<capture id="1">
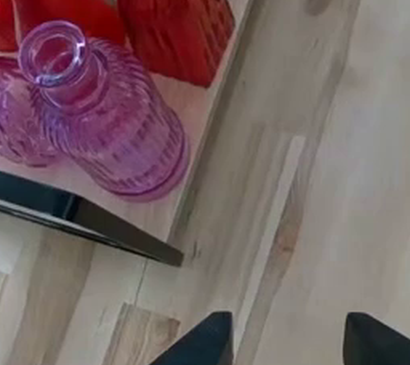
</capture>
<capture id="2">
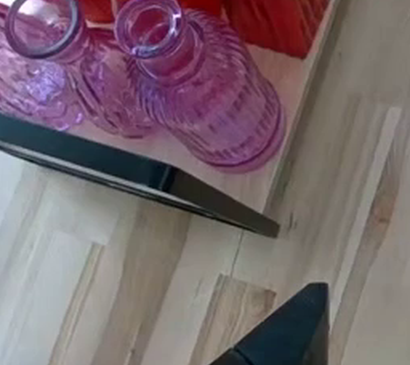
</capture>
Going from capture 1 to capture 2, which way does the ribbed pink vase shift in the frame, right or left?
right
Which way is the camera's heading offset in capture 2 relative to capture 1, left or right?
left
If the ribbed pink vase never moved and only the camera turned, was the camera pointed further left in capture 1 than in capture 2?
no
